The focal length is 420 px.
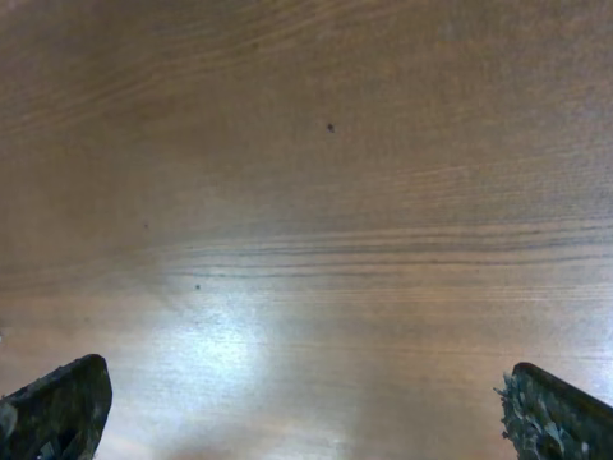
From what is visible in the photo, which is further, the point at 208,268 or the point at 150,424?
the point at 150,424

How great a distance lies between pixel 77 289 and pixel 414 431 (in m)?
0.39

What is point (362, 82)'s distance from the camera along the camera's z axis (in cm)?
27.0

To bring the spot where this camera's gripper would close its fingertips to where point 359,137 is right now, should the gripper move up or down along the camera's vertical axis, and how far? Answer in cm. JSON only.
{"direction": "up", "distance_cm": 9.8}

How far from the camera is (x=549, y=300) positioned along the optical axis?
0.885 ft

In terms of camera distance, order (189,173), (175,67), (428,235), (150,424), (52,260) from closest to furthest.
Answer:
1. (428,235)
2. (175,67)
3. (189,173)
4. (52,260)
5. (150,424)

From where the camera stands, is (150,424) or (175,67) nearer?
(175,67)

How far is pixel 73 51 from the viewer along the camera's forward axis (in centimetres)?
35.7

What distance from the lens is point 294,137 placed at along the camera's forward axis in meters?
0.30

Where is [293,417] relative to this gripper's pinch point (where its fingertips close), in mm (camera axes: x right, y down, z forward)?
(-14, 149, 311)

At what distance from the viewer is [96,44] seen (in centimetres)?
34.5

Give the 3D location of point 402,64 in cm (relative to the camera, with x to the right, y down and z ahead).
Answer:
(6.0, -10.3, 25.7)

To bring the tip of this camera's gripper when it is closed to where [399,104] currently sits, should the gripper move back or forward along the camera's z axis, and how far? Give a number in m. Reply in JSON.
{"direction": "forward", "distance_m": 0.171}

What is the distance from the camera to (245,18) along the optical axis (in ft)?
0.94

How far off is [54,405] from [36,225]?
0.47 meters

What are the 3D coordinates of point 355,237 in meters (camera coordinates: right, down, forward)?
(0.037, 0.005, 0.310)

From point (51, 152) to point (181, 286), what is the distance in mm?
187

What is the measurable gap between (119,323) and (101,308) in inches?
1.07

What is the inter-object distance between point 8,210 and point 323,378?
1.318 feet

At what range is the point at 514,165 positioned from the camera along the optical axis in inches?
9.88

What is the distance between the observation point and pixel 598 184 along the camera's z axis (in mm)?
236

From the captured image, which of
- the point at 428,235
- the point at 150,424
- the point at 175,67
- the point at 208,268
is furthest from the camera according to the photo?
the point at 150,424

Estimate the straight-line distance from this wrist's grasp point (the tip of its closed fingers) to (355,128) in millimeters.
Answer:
217

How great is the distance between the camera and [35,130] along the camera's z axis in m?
0.41

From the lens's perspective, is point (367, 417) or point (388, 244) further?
point (367, 417)

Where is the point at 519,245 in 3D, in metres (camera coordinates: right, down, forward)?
(0.138, 0.010, 0.266)

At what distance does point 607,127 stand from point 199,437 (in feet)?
1.60
